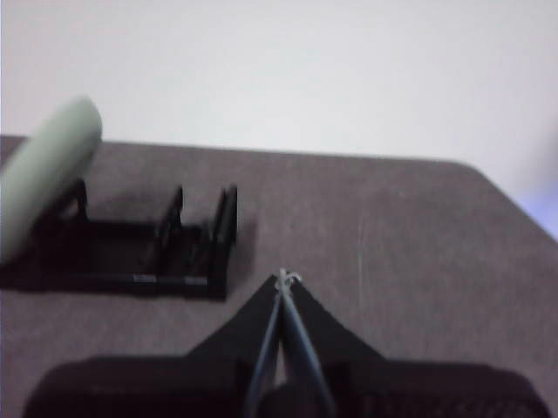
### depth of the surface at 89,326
Around 358mm

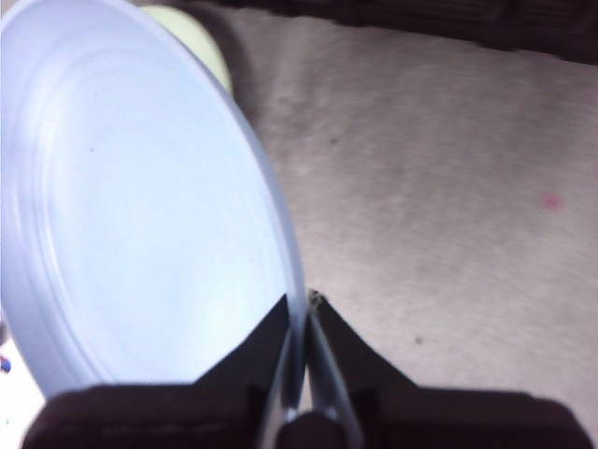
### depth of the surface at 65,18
Around 165mm

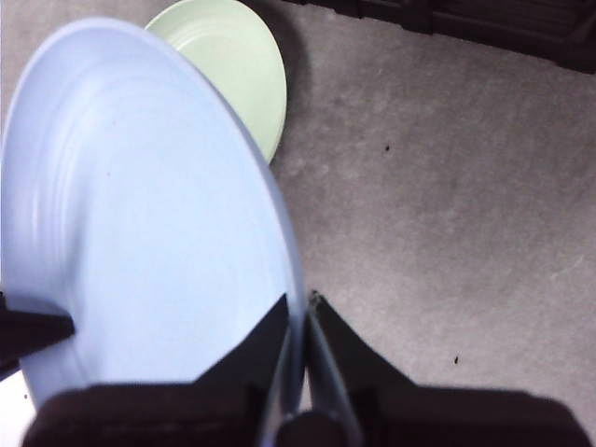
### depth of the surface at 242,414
Around 54mm

